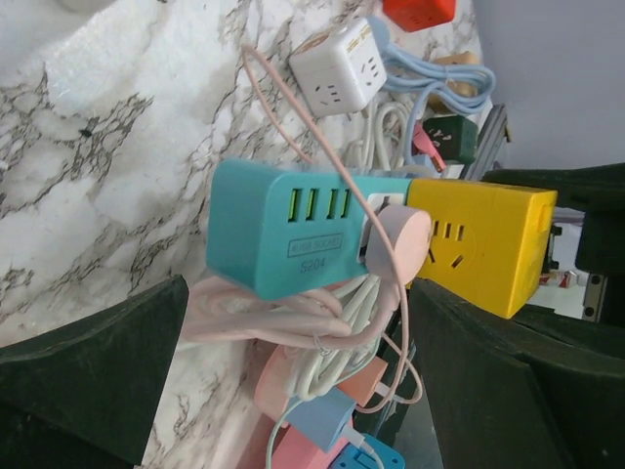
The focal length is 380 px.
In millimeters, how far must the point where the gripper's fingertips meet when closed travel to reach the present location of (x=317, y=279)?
10

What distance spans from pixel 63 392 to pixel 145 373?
0.127 ft

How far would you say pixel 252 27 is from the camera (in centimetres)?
29.5

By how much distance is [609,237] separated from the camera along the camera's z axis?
22.2 cm

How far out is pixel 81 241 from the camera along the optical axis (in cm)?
22.0

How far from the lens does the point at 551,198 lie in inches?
7.45

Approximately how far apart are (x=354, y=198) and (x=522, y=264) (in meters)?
0.083

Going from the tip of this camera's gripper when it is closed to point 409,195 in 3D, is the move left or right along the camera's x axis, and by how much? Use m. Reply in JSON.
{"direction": "right", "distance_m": 0.054}

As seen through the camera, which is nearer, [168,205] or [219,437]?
[168,205]

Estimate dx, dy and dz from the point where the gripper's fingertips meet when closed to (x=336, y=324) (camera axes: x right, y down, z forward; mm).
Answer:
(16, 20, 23)

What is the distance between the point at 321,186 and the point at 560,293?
44.85 inches

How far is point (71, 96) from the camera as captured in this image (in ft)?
0.687

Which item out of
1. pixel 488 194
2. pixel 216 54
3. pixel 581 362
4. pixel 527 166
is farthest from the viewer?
pixel 527 166

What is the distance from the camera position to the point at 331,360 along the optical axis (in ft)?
0.855

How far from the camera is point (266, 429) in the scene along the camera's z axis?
13.77 inches

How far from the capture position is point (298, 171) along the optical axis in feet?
0.435

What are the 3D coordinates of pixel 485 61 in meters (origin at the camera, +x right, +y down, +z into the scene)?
(0.310, -0.323, 0.688)

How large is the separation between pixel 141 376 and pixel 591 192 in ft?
0.737

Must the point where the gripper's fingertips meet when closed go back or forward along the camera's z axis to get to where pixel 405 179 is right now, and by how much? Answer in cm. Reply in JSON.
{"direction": "forward", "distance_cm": 3.9}

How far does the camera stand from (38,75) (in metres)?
0.198

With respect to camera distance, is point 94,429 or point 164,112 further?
point 164,112

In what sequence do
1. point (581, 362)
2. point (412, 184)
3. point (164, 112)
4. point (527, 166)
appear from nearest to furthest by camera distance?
point (581, 362) → point (412, 184) → point (164, 112) → point (527, 166)

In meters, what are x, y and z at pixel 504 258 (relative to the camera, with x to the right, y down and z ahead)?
(0.084, 0.009, 0.169)

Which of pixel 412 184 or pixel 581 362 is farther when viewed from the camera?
pixel 412 184

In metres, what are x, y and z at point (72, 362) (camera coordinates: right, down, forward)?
(-0.050, 0.026, 0.078)

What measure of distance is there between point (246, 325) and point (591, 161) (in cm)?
83.8

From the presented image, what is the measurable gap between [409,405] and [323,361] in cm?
37.9
